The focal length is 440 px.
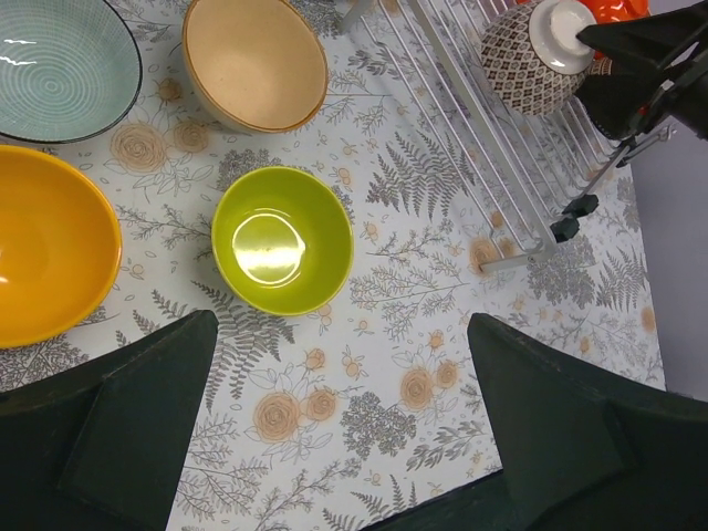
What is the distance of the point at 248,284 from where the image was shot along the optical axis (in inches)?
13.53

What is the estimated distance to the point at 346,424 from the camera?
1.267 ft

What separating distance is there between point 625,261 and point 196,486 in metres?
0.65

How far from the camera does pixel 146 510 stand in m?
0.10

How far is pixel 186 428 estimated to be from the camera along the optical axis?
124 millimetres

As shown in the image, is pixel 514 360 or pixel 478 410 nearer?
pixel 514 360

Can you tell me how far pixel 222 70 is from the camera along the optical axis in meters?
0.35

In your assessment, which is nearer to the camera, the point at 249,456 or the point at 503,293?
the point at 249,456

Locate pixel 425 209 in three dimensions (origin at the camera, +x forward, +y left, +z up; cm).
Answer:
(46.1, -8.5, 6.4)

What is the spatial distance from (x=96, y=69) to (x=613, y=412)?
35.5 centimetres

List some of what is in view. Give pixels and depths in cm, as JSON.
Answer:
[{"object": "beige bowl", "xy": [252, 61], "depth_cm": 36.6}, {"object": "floral table", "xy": [387, 420], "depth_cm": 40.8}, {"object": "lime green bowl", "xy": [282, 238], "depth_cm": 36.8}]

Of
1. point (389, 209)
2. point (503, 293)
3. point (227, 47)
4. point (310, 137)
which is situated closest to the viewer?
point (227, 47)

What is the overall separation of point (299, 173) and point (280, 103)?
0.08 m

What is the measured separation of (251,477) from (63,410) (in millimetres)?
305

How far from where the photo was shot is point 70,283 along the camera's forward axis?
26.7 cm

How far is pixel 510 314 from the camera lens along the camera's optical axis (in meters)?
0.51

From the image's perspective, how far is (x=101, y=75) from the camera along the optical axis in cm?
29.9

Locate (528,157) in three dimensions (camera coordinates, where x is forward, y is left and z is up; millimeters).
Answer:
(561, -238, 146)
